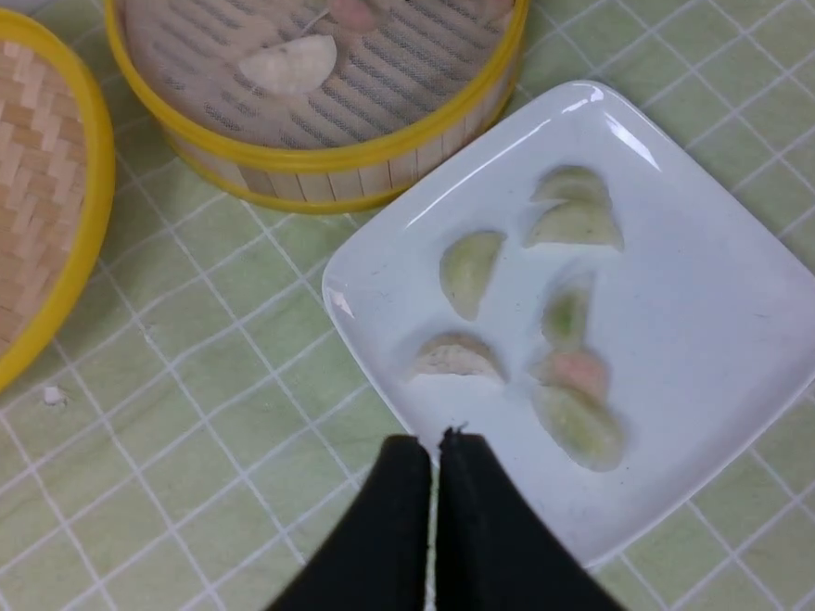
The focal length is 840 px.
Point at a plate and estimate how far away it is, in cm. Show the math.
Position in the image: (713, 326)
Endpoints: (435, 170), (722, 468)
Size in pixels = sqrt((722 - 435)^2 + (468 - 170)^2) = 414 px
Real size ≈ 23.6 cm
Distance from the camera = focal length * real size / size in pixels = 840 * 23.6 / 414 = 47.9 cm
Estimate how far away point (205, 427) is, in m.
0.48
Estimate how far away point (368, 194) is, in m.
0.50
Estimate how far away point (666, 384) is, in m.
0.48
